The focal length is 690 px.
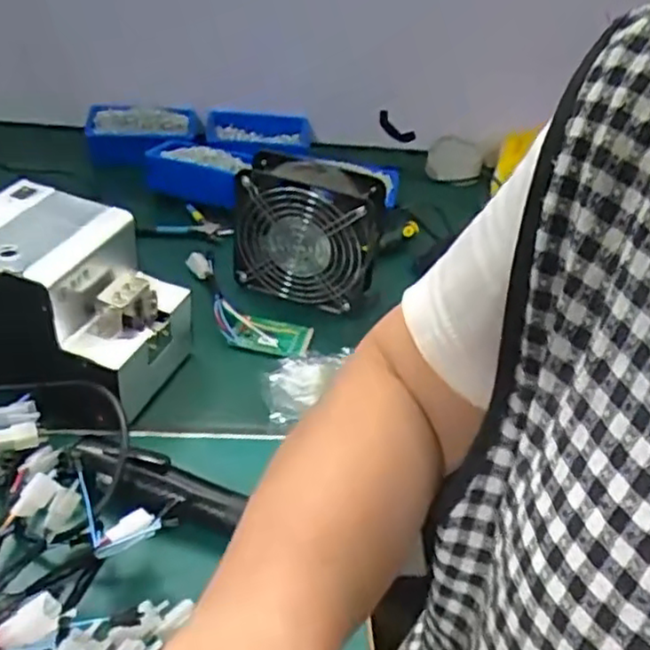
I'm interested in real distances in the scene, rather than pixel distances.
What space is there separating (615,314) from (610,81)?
0.280ft

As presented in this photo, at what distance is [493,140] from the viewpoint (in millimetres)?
1022

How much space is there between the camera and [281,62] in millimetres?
1006

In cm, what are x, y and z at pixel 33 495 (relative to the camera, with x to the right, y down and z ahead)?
(-19.2, 11.2, 45.5)

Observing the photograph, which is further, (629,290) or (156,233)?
(156,233)

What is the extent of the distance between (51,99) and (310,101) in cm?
42.2

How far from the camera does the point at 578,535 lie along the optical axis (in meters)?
0.21

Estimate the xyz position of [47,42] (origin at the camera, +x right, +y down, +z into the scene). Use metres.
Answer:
(-0.310, -0.316, 0.773)

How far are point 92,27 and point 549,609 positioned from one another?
0.69 metres

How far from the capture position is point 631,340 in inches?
8.18

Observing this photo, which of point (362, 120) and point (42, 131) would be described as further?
point (362, 120)

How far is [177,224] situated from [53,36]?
24.5 cm

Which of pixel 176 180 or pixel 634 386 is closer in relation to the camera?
pixel 634 386

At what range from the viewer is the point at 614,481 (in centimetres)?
20.3

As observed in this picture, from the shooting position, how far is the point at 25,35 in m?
0.77

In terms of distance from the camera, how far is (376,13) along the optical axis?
1.01 meters

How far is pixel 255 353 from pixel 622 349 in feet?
1.73

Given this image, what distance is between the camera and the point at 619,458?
203 mm

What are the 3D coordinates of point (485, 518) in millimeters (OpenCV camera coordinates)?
(70, 84, 302)

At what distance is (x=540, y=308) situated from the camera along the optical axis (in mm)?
256

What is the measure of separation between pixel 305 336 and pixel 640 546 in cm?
54.9

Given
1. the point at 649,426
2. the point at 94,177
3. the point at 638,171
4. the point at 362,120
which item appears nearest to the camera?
the point at 649,426

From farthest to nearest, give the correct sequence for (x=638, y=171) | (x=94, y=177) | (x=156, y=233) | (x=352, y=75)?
(x=352, y=75)
(x=94, y=177)
(x=156, y=233)
(x=638, y=171)
